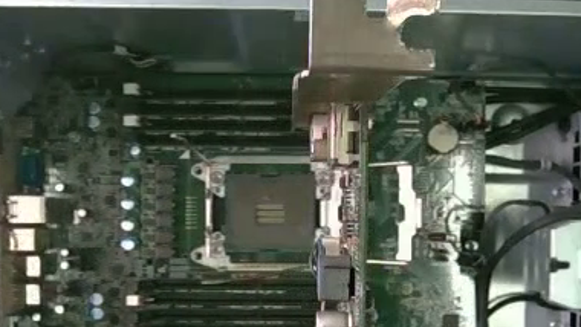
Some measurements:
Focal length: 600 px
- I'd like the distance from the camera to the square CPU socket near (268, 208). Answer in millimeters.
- 395 mm
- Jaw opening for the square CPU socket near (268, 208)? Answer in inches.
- 2.3 in
